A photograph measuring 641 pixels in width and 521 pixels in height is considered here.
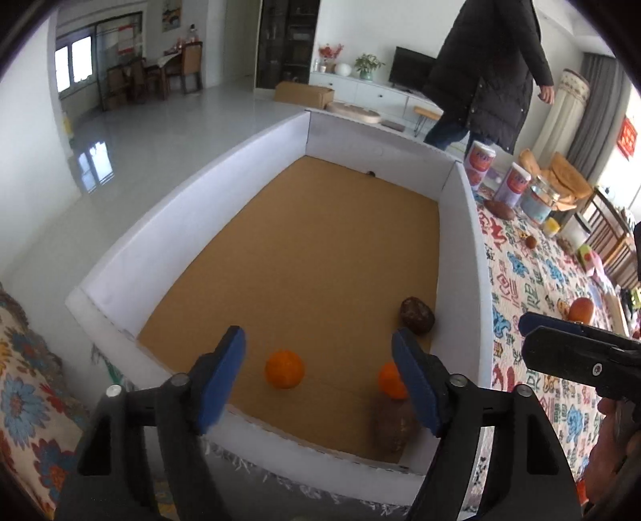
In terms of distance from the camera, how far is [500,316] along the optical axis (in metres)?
0.280

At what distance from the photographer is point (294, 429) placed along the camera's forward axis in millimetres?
175

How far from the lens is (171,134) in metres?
1.737

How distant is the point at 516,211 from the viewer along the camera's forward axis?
49.9 centimetres

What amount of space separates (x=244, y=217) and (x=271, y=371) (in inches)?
8.52

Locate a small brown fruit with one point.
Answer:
(531, 241)

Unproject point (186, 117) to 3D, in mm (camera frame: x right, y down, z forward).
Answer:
(-1383, -1559, 2002)

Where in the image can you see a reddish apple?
(581, 311)

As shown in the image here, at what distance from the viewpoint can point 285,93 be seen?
7.411 ft

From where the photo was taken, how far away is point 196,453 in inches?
1.75

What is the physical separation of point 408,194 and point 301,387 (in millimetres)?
373

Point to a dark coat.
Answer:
[489,68]

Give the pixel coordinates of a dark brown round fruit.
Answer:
(417, 315)

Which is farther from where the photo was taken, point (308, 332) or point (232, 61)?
point (232, 61)

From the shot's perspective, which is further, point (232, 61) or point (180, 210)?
point (232, 61)

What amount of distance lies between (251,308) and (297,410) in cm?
11.0

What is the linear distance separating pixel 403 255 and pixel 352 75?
285.3 cm

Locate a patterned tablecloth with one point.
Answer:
(533, 297)

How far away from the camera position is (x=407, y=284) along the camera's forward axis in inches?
11.42

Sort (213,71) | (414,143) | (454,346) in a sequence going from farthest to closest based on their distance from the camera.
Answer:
(213,71) → (414,143) → (454,346)

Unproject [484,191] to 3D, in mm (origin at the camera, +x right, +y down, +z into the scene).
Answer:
(440, -193, 521)

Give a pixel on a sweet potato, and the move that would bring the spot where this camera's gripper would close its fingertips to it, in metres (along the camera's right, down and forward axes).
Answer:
[501,209], offset (0.415, -0.160, 0.304)

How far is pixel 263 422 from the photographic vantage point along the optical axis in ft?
0.566
